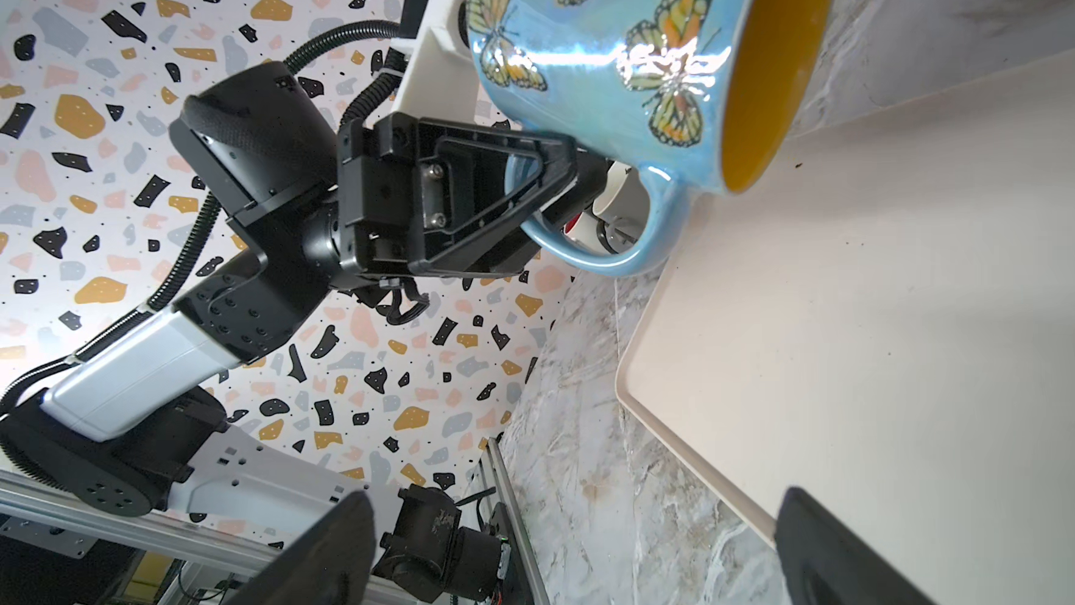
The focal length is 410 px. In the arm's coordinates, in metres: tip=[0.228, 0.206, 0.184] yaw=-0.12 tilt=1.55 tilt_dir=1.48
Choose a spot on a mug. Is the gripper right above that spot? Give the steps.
Mug: pixel (620, 41)
Going straight down, the gripper lands: below the image
Offset right in the image ≈ 0.080 m
Offset up in the image ≈ 0.077 m
Image right, in the arm's axes = (cos(yaw), sin(yaw)) = (cos(-0.12), sin(-0.12)) = (0.993, -0.120)
Image up, in the arm's axes = (-sin(yaw), cos(yaw)) = (0.120, 0.993)
Move = offset right × image right + offset up × image up = 0.080 × (0.993, -0.120) + 0.077 × (0.120, 0.993) = (0.089, 0.067) m
Target = tip + move = (0.228, 0.206) + (0.089, 0.067) = (0.317, 0.273) m
Length of the move = √(0.089² + 0.067²) = 0.111 m
Lined up (within 0.02 m)? 0.111 ≥ 0.02, so no
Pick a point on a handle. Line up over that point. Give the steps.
Handle: pixel (608, 264)
Going straight down, the gripper lands: below the image
Offset right in the image ≈ 0.023 m
Offset up in the image ≈ 0.078 m
Image right, in the arm's axes = (cos(yaw), sin(yaw)) = (cos(-0.12), sin(-0.12)) = (0.993, -0.120)
Image up, in the arm's axes = (-sin(yaw), cos(yaw)) = (0.120, 0.993)
Move = offset right × image right + offset up × image up = 0.023 × (0.993, -0.120) + 0.078 × (0.120, 0.993) = (0.032, 0.075) m
Target = tip + move = (0.228, 0.206) + (0.032, 0.075) = (0.260, 0.281) m
Length of the move = √(0.032² + 0.075²) = 0.082 m
Already lined up (within 0.02 m)? 0.082 ≥ 0.02, so no
